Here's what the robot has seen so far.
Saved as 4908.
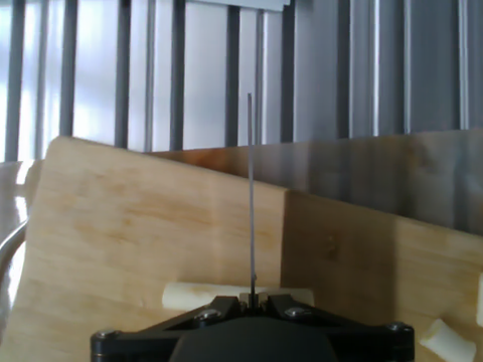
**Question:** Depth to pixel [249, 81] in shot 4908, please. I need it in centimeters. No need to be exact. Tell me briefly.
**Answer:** About 33 cm.

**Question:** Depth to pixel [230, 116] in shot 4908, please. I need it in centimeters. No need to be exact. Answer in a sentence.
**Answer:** Its depth is about 33 cm.

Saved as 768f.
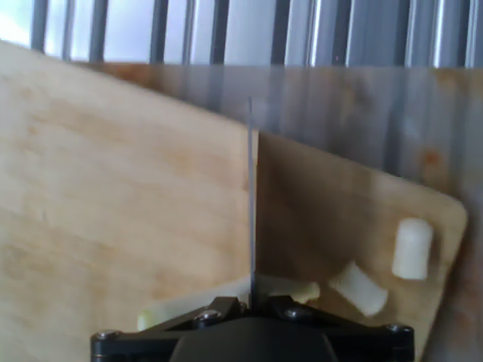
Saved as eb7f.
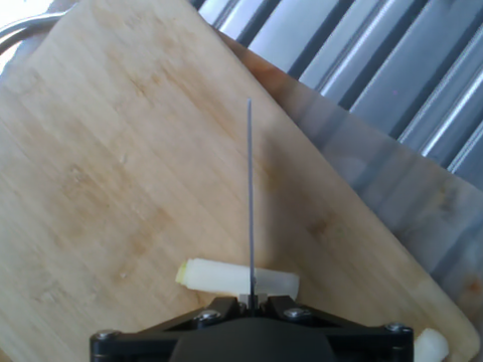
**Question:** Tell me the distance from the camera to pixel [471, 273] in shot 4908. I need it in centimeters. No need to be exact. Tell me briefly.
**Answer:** About 29 cm.

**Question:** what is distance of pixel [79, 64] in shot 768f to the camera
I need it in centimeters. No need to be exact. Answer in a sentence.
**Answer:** Its depth is about 31 cm.

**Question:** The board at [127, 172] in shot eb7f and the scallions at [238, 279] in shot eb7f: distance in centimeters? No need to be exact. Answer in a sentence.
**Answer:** My estimate is 10 cm.

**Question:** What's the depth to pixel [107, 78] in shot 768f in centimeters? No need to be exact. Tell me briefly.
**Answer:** Maybe 29 cm.

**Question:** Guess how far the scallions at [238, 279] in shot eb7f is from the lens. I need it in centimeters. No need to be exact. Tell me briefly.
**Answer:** About 28 cm.

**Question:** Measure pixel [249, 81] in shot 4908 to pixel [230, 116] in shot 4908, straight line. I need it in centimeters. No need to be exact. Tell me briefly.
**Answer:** Straight line: 3 cm.

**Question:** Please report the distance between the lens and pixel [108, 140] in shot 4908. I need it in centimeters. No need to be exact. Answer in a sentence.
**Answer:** It's 33 cm away.

